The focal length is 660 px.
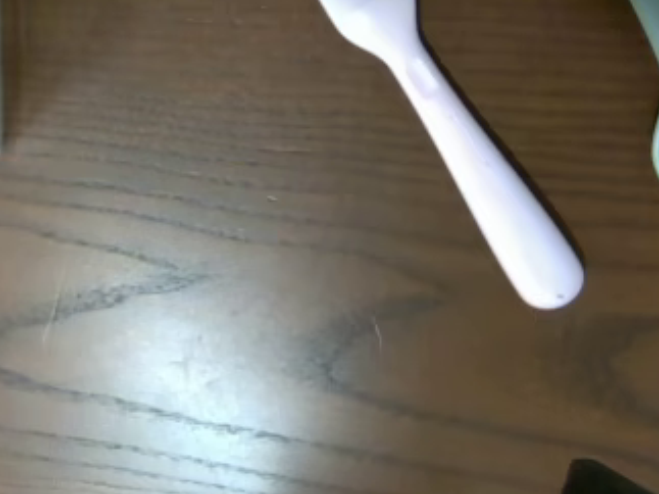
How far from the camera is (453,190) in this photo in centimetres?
23.3

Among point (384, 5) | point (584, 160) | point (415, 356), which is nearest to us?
point (384, 5)

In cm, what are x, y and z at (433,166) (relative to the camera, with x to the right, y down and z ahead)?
(3.4, -2.7, 23.0)

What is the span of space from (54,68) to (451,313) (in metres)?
0.165

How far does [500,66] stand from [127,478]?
21.2cm

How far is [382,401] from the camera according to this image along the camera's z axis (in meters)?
0.256

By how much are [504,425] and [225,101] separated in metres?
0.158

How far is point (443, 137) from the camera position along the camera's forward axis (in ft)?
0.736

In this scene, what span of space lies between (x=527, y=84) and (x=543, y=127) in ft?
0.049

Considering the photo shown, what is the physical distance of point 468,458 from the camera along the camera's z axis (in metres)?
0.262

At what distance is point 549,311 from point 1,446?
0.739 ft

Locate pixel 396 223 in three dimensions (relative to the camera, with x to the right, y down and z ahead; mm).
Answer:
(22, -8, 236)

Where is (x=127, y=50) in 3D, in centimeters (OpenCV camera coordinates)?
(-6.9, -6.7, 21.9)

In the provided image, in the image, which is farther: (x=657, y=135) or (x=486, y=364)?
(x=486, y=364)

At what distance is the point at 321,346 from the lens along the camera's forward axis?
0.249 meters

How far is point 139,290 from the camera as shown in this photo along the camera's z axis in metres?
0.243

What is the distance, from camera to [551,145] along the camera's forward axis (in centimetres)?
22.8

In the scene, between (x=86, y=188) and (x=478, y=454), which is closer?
(x=86, y=188)

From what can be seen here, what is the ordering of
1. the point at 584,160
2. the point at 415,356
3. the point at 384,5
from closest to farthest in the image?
the point at 384,5 < the point at 584,160 < the point at 415,356

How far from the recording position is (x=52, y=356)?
25.1 centimetres

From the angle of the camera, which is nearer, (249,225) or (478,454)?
(249,225)

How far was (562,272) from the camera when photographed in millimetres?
235

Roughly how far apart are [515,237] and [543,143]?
0.104ft
